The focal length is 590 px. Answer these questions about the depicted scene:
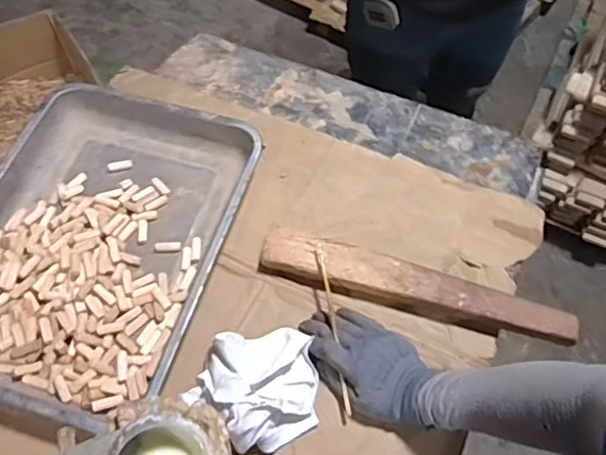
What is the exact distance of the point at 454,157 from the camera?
0.77m

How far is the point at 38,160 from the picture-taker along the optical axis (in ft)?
2.46

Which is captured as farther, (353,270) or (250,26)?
(250,26)

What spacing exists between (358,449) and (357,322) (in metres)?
0.13

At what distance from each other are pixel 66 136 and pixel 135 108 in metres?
0.10

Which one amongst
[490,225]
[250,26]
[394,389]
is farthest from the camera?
[250,26]

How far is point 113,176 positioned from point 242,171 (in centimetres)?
16.8

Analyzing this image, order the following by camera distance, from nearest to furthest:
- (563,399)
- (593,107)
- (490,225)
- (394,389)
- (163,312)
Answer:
1. (563,399)
2. (394,389)
3. (163,312)
4. (490,225)
5. (593,107)

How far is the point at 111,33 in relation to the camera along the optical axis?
1.90m

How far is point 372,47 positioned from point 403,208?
434mm

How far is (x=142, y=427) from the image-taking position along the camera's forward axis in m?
0.42

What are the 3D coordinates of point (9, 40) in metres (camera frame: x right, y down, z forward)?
(-0.804, -0.512, 1.610)

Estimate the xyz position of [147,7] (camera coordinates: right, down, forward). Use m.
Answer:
(-0.524, -0.742, 1.979)

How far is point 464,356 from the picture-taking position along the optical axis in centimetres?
63.5

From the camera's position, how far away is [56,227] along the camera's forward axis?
0.69m

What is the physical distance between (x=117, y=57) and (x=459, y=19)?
4.009 ft

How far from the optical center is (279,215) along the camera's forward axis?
0.73m

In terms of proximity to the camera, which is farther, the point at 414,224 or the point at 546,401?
the point at 414,224

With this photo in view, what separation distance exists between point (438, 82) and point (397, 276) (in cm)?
77.7

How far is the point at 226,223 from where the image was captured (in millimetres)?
668

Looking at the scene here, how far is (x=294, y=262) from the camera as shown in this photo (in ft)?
2.17

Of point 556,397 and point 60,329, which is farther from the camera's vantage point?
point 60,329

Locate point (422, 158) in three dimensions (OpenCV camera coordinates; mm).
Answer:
(157, -91, 775)
